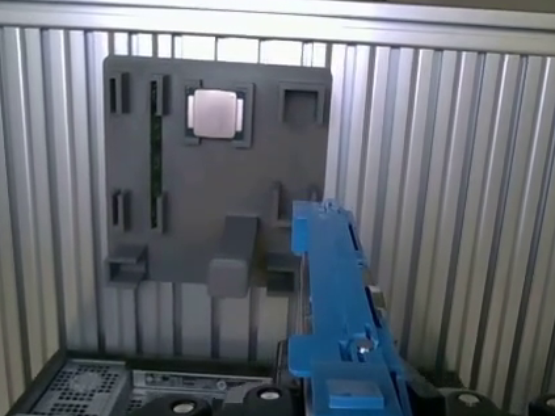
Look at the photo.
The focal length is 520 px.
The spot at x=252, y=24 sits 46.8 centimetres from the camera.
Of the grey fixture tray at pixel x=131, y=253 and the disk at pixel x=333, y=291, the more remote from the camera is the grey fixture tray.
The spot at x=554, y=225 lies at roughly 50.9 centimetres from the camera.
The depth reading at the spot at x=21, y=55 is 47.0 centimetres.
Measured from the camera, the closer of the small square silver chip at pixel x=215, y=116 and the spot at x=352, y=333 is the spot at x=352, y=333.
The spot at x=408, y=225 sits 50.9 centimetres from the camera.
